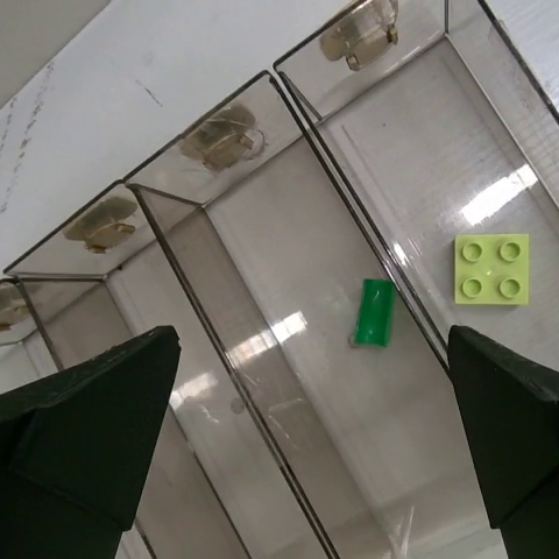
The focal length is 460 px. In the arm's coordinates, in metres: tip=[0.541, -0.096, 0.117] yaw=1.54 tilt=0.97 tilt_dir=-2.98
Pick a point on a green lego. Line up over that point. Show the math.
Green lego: pixel (490, 261)
Going straight down, the gripper lands at: (358, 326)
Offset right in the image: about 0.061 m
Offset up in the image: about 0.030 m
Image right, in the arm's axes = (cos(yaw), sin(yaw)) = (cos(1.54), sin(1.54)) = (0.031, 1.000)
Image up, in the arm's axes = (-sin(yaw), cos(yaw)) = (-1.000, 0.031)
Move = offset right * image right + offset up * image up = 0.061 * (0.031, 1.000) + 0.030 * (-1.000, 0.031) = (-0.028, 0.062) m
New position = tip + move = (0.541, -0.096) + (-0.028, 0.062) = (0.513, -0.034) m
Length of the move = sqrt((-0.028)^2 + 0.062^2) = 0.068 m
Lined up before moving (within 0.02 m)? 0.068 >= 0.02, so no
